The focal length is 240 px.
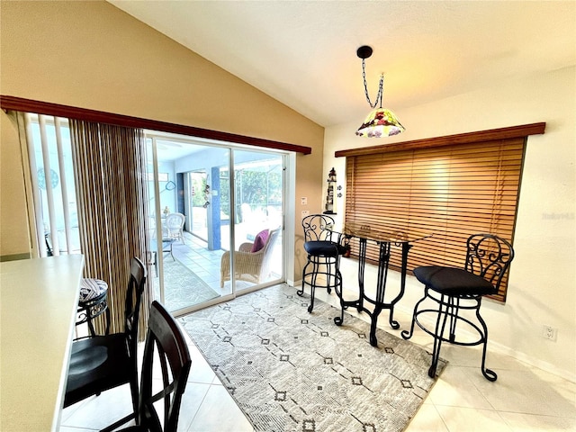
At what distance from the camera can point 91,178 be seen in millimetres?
1970

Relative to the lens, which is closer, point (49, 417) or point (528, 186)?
point (49, 417)

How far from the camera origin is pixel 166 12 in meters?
1.95

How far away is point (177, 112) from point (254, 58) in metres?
0.93

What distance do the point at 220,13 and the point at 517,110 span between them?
8.54 ft

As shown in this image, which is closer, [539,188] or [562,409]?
[562,409]

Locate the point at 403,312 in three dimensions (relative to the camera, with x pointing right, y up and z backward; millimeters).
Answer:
(1412, -1182, -2920)

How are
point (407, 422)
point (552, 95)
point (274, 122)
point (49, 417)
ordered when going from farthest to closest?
point (274, 122)
point (552, 95)
point (407, 422)
point (49, 417)

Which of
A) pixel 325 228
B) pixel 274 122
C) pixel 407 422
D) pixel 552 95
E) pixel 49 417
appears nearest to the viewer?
pixel 49 417

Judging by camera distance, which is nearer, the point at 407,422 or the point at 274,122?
the point at 407,422

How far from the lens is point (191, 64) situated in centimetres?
240

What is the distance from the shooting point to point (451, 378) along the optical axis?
75.9 inches

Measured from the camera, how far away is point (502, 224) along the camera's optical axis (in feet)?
7.20

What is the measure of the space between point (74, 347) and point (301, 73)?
283cm

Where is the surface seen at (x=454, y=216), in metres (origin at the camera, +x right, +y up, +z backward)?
(1.74, 0.00, -2.50)

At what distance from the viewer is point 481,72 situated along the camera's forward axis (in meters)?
2.05

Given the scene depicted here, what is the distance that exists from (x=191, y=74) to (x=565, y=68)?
316 cm

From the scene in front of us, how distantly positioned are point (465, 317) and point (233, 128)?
3.23m

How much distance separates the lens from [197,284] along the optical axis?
322cm

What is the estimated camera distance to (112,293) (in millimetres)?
2156

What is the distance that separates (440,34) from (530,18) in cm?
50

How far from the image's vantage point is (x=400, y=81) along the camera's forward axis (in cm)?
232

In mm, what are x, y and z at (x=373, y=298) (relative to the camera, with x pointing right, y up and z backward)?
(1149, -1112, -3229)
